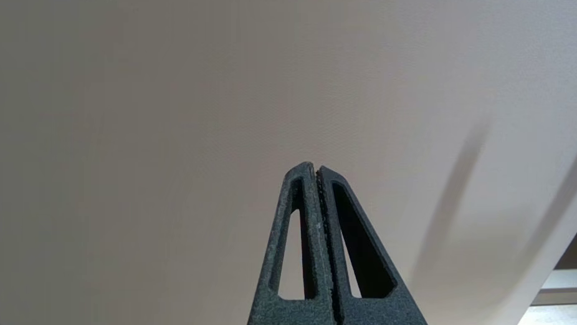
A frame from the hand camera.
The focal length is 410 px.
From the lens, the spot at pixel 252,245 is about 587 millimetres away.
The range offset of the spot at pixel 104,281 beyond the spot at pixel 363,45 is 179 millimetres.
Looking through the camera, the spot at pixel 220,168 is about 503 millimetres away.
